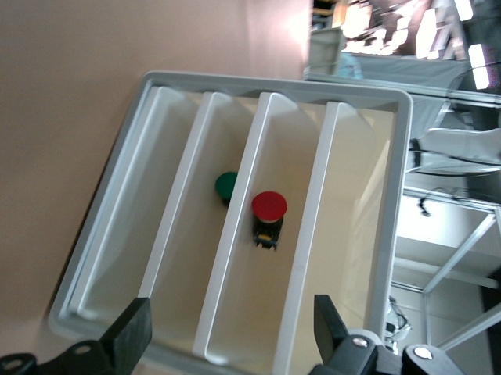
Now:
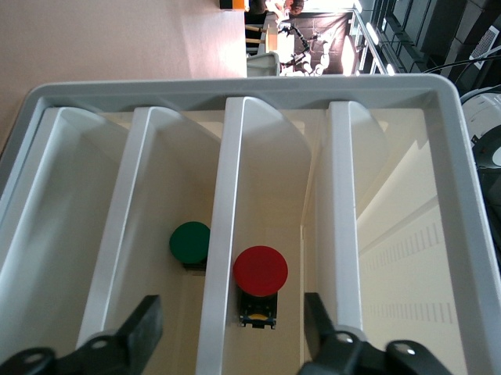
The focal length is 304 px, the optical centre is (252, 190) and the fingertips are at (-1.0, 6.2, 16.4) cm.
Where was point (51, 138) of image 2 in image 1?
[152, 108]
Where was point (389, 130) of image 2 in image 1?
[375, 124]
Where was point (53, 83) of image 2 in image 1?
[157, 70]
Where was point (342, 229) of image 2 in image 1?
[312, 191]
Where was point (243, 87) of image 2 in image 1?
[273, 85]
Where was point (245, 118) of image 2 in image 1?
[271, 107]
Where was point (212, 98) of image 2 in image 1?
[253, 90]
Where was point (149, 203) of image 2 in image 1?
[205, 154]
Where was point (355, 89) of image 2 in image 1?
[344, 95]
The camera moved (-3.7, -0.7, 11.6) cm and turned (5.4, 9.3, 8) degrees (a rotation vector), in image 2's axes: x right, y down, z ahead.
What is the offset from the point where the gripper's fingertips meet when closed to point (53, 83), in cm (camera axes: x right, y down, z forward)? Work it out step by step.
Same point in image 1: (157, 70)
Lens distortion: small
Corrected for the turn = (157, 70) rotated by (-5.4, -9.3, -8) degrees = (89, 113)
Parallax in x = 89 − 53 = 36 px
Pixels from centre = 89 − 252 = -163 px
Depth = (focal length × move right − pixels from centre × move ahead) ÷ parallax = (304 × (-3.7) − (-163) × 11.6) ÷ 36 = (-1124.8 − (-1890.8)) ÷ 36 = 766 ÷ 36 = 21.3 cm
Right of the camera ≈ -14.1 cm
Down from the camera ≈ -7.7 cm
Offset = (right, down, depth) − fingertips = (-14.1, -7.7, 21.3) − (-1.0, 6.2, 16.4) = (-13.1, -13.9, 4.9) cm
Between the fingers? no
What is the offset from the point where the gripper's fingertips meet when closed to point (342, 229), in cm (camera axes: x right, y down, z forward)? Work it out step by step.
Same point in image 1: (312, 191)
Lens distortion: small
Corrected for the turn = (312, 191) rotated by (-5.4, -9.3, -8) degrees = (264, 215)
Parallax in x = 264 − 342 = -78 px
Pixels from centre = 264 − 252 = 12 px
Depth = (focal length × move right − pixels from centre × move ahead) ÷ parallax = (304 × (-3.7) − 12 × 11.6) ÷ (-78) = (-1124.8 − 139.2) ÷ (-78) = -1264 ÷ (-78) = 16.2 cm
Right of the camera = (x − centre x) × depth ÷ focal length = (342 − 252) × 16.2 ÷ 304 = 4.8 cm
Down from the camera = (y − centre y) × depth ÷ focal length = (229 − 190) × 16.2 ÷ 304 = 2.1 cm
Offset = (right, down, depth) − fingertips = (4.8, 2.1, 16.2) − (-1.0, 6.2, 16.4) = (5.8, -4.1, -0.2) cm
Between the fingers? no
